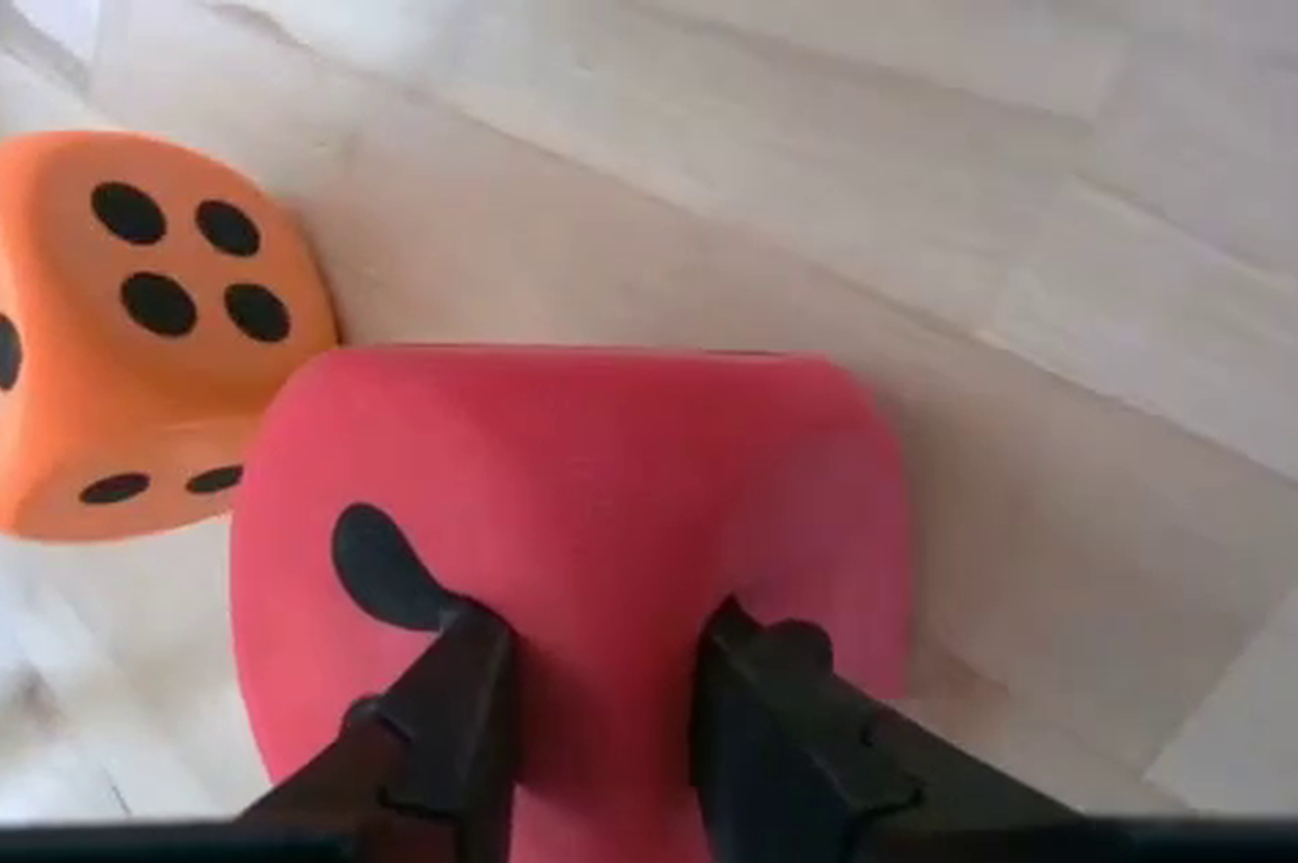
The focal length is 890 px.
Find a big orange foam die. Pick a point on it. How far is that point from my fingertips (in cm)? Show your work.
Where the fingertips would meet: pixel (610, 638), depth ≈ 10.9 cm
Big orange foam die: pixel (124, 312), depth ≈ 18.5 cm
Ahead = object depth − fingertip depth = 18.5 − 10.9 = 7.6 cm
Right of the fingertips ≈ -9.4 cm
Down from the fingertips ≈ -5.5 cm
Straight-line distance = √(ahead² + right² + down²) = √(7.6² + (-9.4)² + (-5.5)²) = 13.3 cm
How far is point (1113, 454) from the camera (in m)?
0.13
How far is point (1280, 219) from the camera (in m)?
0.11
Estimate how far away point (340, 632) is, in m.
0.12
